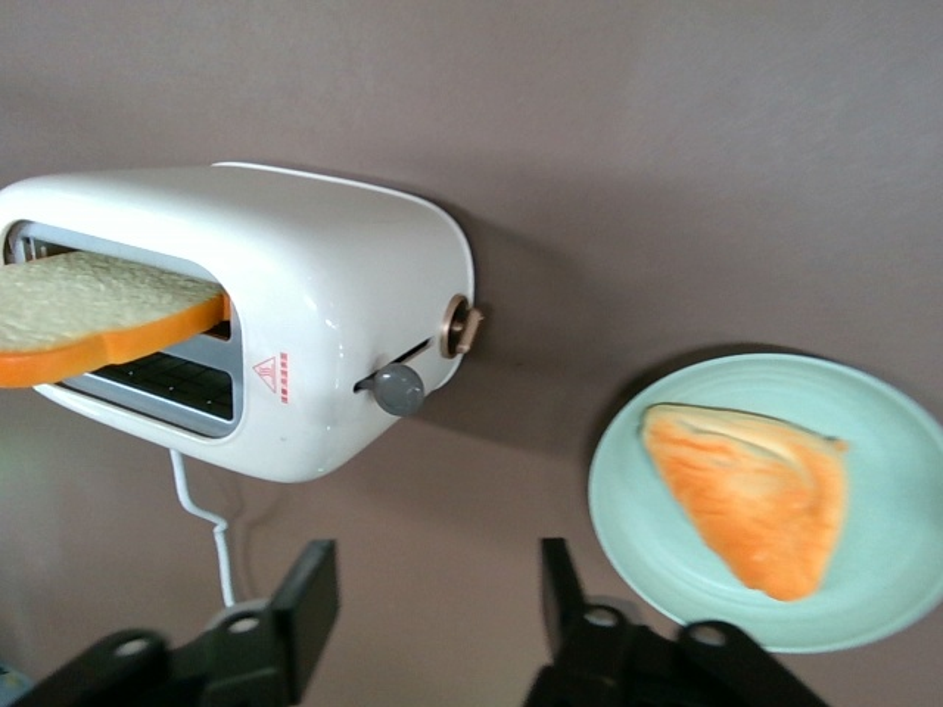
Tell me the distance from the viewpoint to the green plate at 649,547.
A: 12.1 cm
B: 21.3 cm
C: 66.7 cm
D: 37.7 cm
D
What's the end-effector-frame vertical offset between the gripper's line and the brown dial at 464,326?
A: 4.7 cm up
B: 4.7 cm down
A
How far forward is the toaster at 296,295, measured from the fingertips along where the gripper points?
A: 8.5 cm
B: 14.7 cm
A
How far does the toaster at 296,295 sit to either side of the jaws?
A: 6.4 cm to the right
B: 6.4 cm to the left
B
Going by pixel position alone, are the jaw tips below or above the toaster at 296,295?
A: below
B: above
A
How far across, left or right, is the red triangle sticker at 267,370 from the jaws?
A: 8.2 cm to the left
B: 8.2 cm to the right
A
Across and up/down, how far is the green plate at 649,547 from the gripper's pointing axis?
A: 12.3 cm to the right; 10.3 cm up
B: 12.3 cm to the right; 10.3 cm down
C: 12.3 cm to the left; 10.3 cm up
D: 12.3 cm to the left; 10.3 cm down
B
